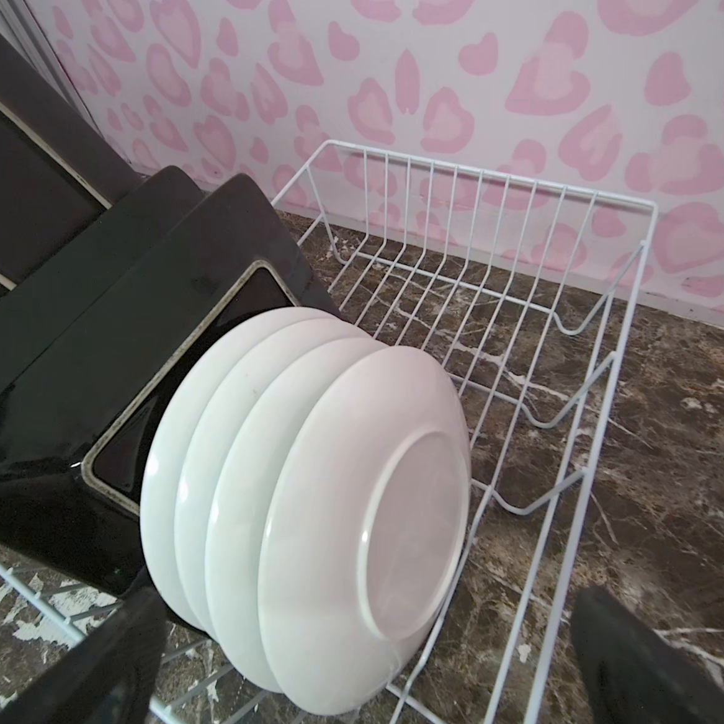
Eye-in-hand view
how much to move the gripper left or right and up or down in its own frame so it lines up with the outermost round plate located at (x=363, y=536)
1 mm right, then 68 mm down
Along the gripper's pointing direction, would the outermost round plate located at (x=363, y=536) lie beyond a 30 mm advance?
Yes
